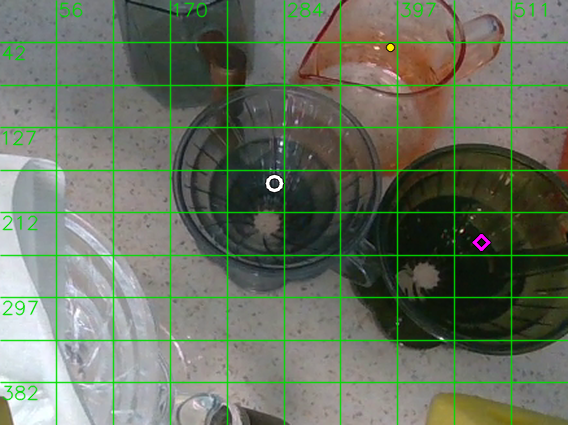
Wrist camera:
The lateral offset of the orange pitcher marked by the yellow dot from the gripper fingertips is 119 mm right.
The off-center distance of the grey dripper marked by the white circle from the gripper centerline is 37 mm right.
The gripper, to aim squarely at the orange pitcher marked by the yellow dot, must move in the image up.
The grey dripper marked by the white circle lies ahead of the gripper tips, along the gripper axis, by 231 mm.
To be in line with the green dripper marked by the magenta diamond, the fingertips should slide 156 mm right.
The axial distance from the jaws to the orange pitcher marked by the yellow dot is 295 mm.
